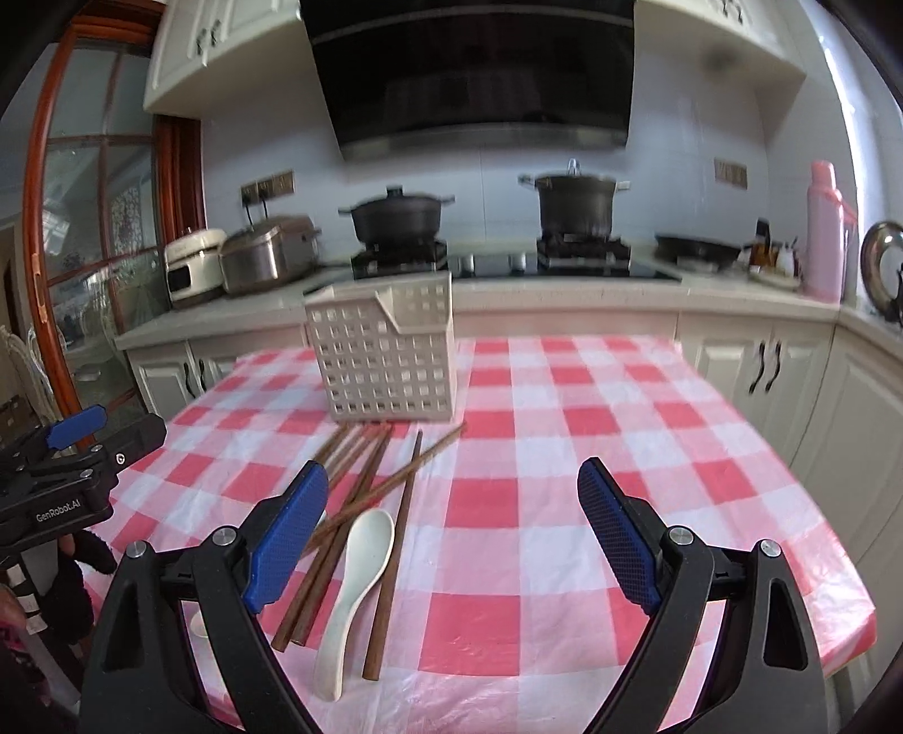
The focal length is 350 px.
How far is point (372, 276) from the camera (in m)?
0.782
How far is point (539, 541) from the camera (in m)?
0.225
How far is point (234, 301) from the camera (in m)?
0.819
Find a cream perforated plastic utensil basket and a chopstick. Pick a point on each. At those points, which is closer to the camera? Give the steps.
Cream perforated plastic utensil basket: pixel (381, 335), depth ≈ 34.0 cm
Chopstick: pixel (387, 592), depth ≈ 19.1 cm
Comparison: 19.1 < 34.0
Answer: chopstick
